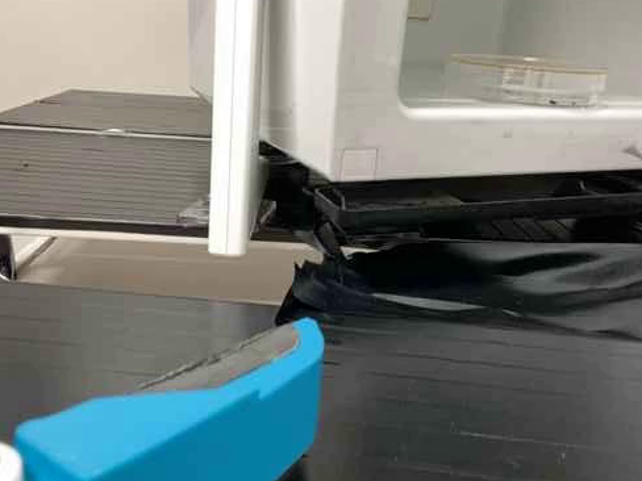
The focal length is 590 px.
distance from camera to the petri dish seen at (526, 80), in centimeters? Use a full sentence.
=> The camera sees the petri dish seen at (526, 80) at a depth of 34.4cm.
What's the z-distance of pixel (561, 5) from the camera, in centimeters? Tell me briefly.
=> Pixel (561, 5) is at a depth of 49.6cm.
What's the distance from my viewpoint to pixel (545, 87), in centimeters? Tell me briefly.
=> Measured from the camera, pixel (545, 87) is 34.4cm away.
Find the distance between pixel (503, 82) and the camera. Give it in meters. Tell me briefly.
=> The range from the camera to pixel (503, 82) is 0.347m.
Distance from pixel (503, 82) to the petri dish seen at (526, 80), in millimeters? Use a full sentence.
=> Between the petri dish seen at (526, 80) and pixel (503, 82), the distance is 13mm.
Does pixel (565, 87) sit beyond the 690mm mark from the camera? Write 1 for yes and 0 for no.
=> 0
